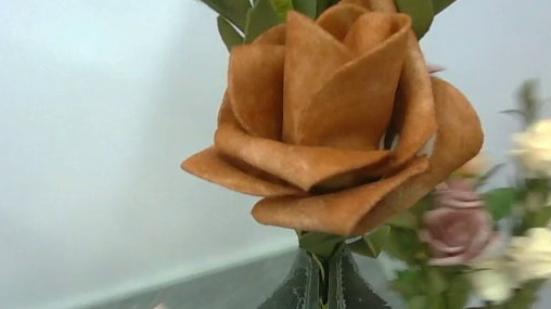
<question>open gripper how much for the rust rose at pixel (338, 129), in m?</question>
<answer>About 0.053 meters across.</answer>
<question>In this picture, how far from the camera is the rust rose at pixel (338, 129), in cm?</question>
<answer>Approximately 9.6 centimeters.</answer>
